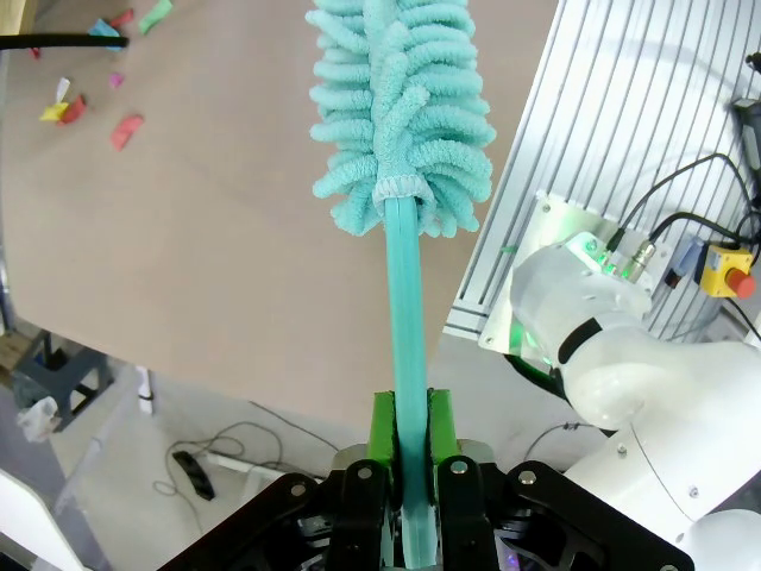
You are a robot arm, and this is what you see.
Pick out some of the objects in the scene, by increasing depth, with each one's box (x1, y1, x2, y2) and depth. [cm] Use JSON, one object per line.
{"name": "blue paper scrap", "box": [88, 19, 122, 51], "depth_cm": 31.4}
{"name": "yellow paper scrap", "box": [39, 102, 69, 121], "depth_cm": 34.9}
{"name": "red paper scrap", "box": [57, 95, 86, 125], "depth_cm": 35.4}
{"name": "red paper scrap", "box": [111, 115, 144, 151], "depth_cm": 36.9}
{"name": "white plastic bag", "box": [17, 396, 61, 443], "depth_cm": 116.2}
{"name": "gray step stool", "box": [11, 331, 113, 432], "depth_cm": 125.4}

